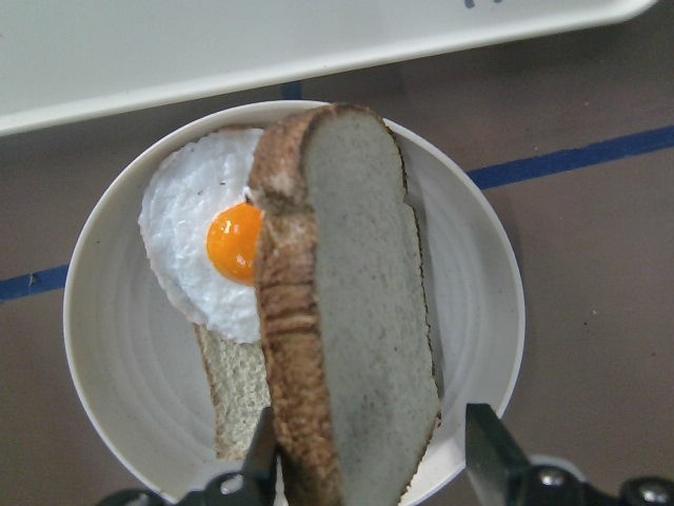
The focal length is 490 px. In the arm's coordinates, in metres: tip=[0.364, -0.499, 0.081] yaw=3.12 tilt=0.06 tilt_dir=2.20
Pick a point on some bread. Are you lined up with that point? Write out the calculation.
Bread: at (369, 295)
Where the gripper would land: (376, 433)
Offset right in the image ≈ -0.002 m
Offset up in the image ≈ 0.046 m
Image right, in the arm's axes = (cos(yaw), sin(yaw)) = (cos(3.12), sin(3.12)) = (-1.000, 0.022)
Image up, in the arm's axes = (-sin(yaw), cos(yaw)) = (-0.022, -1.000)
Move = offset right × image right + offset up × image up = -0.002 × (-1.000, 0.022) + 0.046 × (-0.022, -1.000) = (0.001, -0.046) m
Goal = tip + move = (0.364, -0.499) + (0.001, -0.046) = (0.365, -0.545) m
Distance to move = √(0.001² + (-0.046)²) = 0.046 m
Lined up (within 0.02 m)? 0.046 ≥ 0.02, so no
